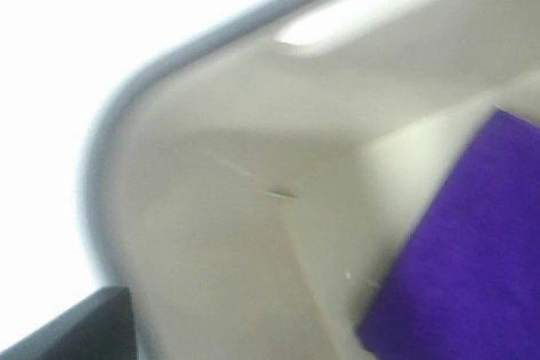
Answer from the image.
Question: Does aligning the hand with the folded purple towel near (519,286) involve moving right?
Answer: yep

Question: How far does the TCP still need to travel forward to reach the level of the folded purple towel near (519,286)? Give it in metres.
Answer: approximately 0.183 metres

